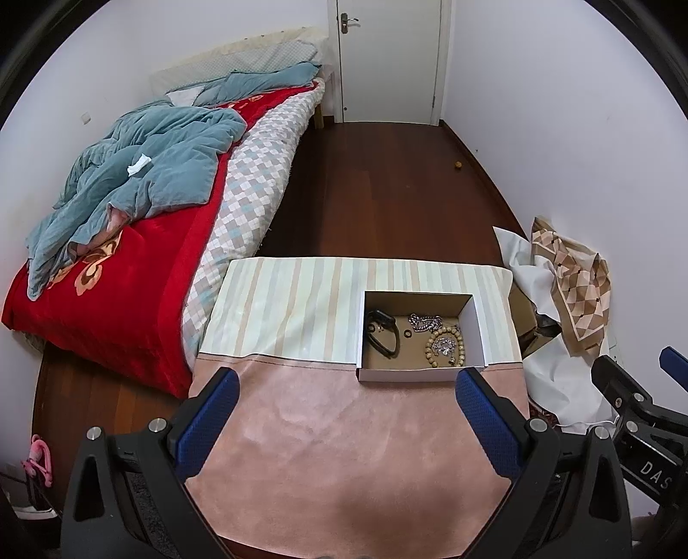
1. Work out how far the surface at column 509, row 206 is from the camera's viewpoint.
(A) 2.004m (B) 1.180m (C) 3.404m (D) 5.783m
(B) 1.180m
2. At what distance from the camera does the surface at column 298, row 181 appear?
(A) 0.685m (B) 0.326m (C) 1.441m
(C) 1.441m
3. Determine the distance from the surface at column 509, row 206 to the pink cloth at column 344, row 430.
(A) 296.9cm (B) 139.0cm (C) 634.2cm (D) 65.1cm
(B) 139.0cm
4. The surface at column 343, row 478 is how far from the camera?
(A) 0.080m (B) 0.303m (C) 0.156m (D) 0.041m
(B) 0.303m
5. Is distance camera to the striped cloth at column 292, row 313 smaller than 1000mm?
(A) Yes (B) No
(A) Yes
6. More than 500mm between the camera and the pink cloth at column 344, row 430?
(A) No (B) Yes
(A) No
